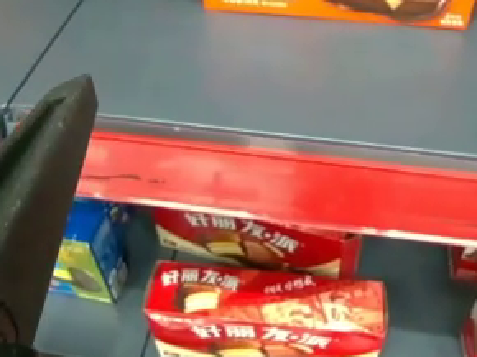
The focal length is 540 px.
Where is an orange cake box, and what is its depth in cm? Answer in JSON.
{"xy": [242, 316], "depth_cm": 50.2}
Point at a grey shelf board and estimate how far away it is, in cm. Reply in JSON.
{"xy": [389, 92], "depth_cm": 32.3}
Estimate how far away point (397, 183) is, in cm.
28.4
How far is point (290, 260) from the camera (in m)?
0.598
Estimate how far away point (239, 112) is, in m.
0.307
